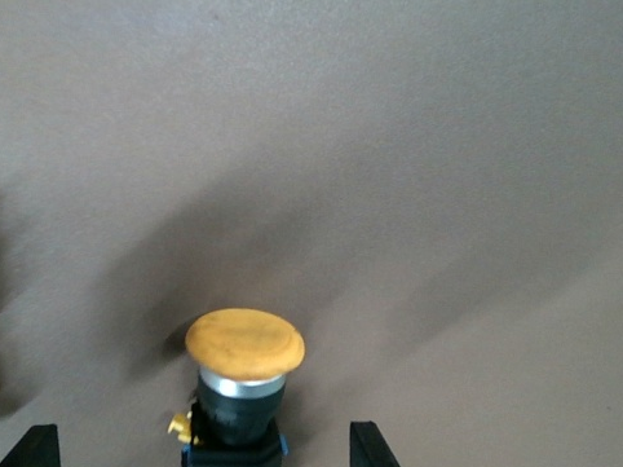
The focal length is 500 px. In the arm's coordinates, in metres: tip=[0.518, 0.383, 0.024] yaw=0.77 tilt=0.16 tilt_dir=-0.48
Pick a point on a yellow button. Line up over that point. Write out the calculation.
Yellow button: pixel (238, 435)
Spot straight below the gripper: (205, 423)
Gap right in the picture ≈ 0.010 m
Gap up in the picture ≈ -0.003 m
Picture right, in the arm's axes = (cos(yaw), sin(yaw)) = (cos(0.77), sin(0.77)) = (0.718, 0.696)
Picture up, in the arm's axes = (-sin(yaw), cos(yaw)) = (-0.696, 0.718)
Move = gap right × picture right + gap up × picture up = 0.010 × (0.718, 0.696) + (-0.003) × (-0.696, 0.718) = (0.009, 0.005) m
Target = tip + move = (0.518, 0.383) + (0.009, 0.005) = (0.527, 0.388) m
Length of the move = √(0.009² + 0.005²) = 0.010 m
Lined up already (within 0.02 m)? 0.010 < 0.02, so yes
